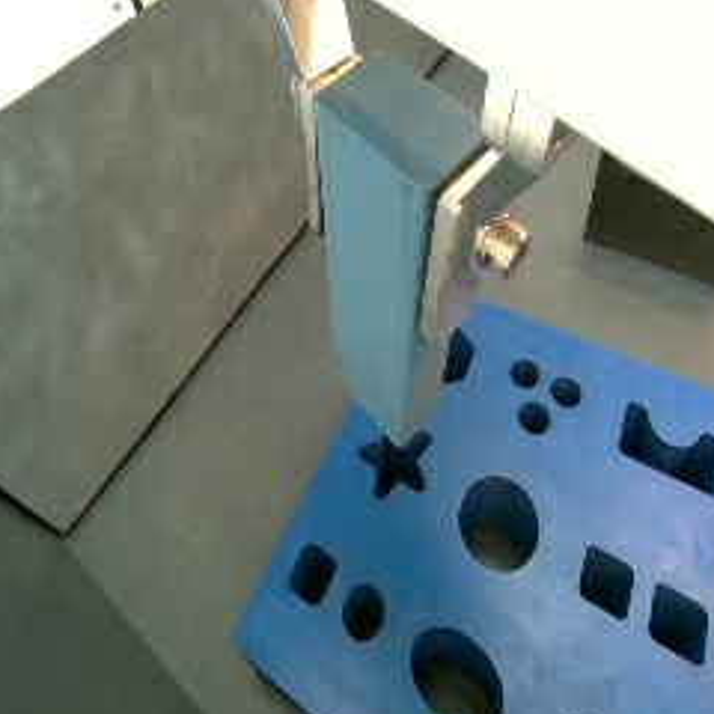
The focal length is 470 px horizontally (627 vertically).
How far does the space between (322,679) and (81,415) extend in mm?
249

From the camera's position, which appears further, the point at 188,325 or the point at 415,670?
the point at 188,325

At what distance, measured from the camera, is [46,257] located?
0.358 meters

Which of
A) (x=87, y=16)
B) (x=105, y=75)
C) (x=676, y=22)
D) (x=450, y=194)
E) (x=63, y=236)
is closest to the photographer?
(x=676, y=22)

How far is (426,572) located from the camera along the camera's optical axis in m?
0.250

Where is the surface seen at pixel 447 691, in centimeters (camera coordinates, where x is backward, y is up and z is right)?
(-26.3, -14.2, 5.1)

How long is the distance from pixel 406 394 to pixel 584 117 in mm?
99

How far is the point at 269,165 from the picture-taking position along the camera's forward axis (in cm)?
47.2

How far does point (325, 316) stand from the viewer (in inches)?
16.85

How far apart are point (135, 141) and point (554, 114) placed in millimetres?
413

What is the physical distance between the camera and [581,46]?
0.226ft

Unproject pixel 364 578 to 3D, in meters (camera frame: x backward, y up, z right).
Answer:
(-0.253, -0.090, 0.004)

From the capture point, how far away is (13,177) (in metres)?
0.353

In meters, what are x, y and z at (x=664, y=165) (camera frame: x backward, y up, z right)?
(-0.067, 0.021, 0.045)

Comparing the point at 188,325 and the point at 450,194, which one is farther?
the point at 188,325

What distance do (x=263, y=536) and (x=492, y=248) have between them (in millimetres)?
264

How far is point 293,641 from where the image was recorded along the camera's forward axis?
0.793ft

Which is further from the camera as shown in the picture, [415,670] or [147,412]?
[147,412]

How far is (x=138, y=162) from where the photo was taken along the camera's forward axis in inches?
15.87

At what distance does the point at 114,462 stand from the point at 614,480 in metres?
0.353

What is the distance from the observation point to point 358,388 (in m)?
0.190

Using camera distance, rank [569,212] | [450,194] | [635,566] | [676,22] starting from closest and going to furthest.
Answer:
[676,22] < [450,194] < [635,566] < [569,212]
